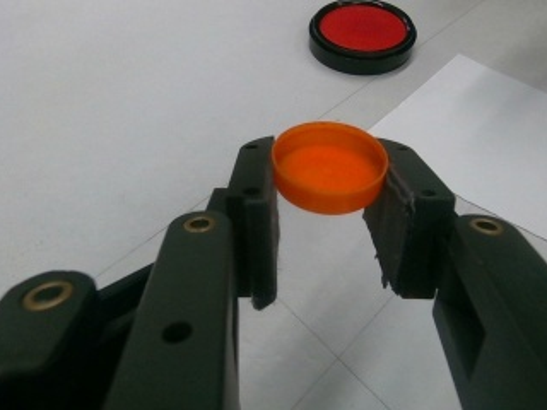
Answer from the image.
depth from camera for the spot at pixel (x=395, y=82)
Approximately 8.8 inches.
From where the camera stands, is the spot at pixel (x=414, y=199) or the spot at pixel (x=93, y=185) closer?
The spot at pixel (x=414, y=199).
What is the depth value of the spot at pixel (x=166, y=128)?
Approximately 8.2 inches.
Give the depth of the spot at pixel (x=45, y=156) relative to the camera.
Approximately 7.9 inches.
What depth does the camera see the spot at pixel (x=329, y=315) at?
Approximately 5.7 inches.
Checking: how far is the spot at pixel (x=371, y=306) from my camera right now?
Approximately 5.7 inches.
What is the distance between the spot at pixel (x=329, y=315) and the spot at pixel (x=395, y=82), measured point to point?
Approximately 5.9 inches.
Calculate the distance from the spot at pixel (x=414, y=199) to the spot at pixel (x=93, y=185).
Approximately 6.4 inches.
